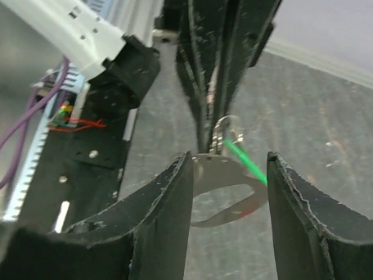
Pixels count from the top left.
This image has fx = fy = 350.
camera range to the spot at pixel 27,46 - 58.0 cm
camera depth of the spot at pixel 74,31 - 41.9 cm
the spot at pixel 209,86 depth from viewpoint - 21.0 cm
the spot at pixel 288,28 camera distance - 77.5 cm
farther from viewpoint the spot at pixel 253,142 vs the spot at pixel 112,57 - the spot at pixel 253,142
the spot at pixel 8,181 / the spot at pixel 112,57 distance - 21.6 cm
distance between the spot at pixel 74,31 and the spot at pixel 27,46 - 20.1 cm
